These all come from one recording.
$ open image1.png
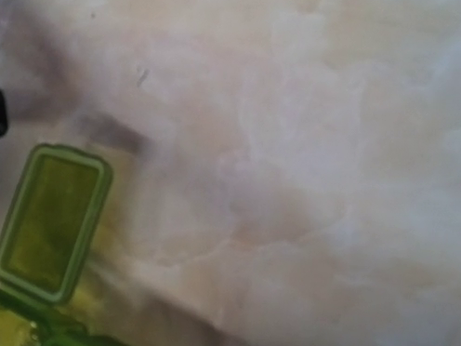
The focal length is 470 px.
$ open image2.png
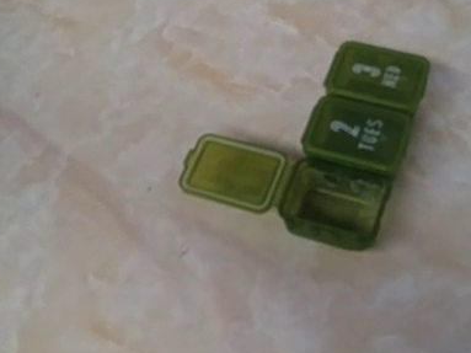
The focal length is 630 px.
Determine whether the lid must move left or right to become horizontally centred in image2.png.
left
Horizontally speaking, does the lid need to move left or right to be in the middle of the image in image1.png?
right
